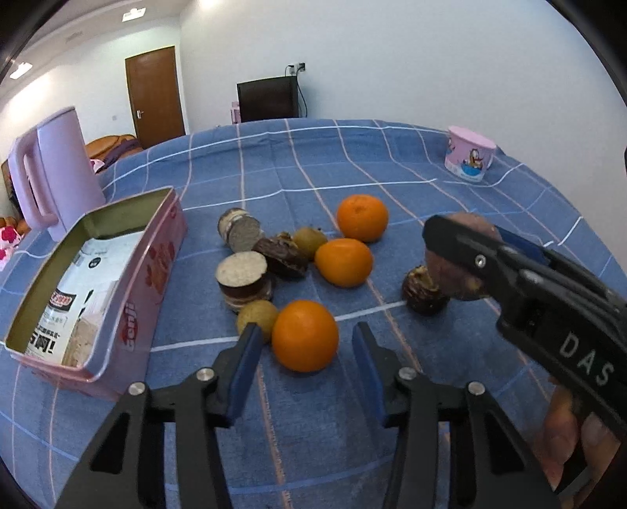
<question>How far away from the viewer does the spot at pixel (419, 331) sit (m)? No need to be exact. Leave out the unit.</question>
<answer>0.14</answer>
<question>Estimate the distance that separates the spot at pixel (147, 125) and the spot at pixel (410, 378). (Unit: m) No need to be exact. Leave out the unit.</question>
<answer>4.52</answer>
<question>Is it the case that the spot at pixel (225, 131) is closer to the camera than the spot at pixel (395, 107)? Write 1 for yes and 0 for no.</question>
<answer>1</answer>
